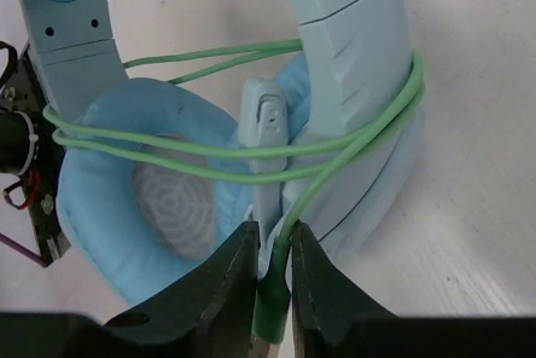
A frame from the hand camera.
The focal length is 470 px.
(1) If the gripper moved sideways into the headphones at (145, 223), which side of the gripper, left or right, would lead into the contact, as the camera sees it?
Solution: left
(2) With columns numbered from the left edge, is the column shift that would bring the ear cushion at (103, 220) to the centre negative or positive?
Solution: positive
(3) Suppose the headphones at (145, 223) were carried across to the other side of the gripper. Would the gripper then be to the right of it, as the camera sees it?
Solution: no
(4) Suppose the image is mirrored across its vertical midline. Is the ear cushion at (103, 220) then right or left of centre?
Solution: right
